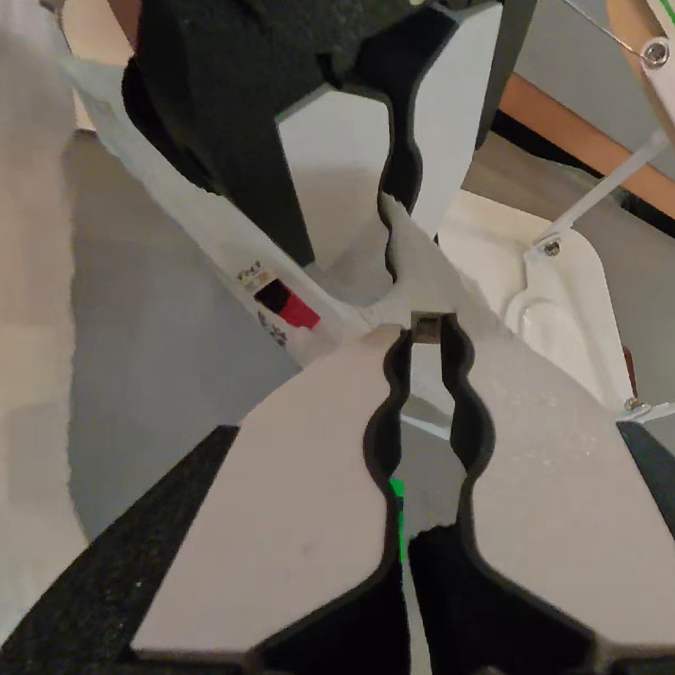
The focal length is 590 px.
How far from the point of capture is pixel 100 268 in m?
0.29

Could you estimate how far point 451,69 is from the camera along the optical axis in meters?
0.13

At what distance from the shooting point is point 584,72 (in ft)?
1.59

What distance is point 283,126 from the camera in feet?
0.37

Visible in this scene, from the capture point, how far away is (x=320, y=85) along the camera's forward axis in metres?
0.11

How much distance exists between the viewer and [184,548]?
0.08 metres

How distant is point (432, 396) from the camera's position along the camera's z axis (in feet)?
0.50

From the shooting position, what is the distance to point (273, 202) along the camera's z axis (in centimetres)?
12.3

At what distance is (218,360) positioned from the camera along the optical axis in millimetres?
291
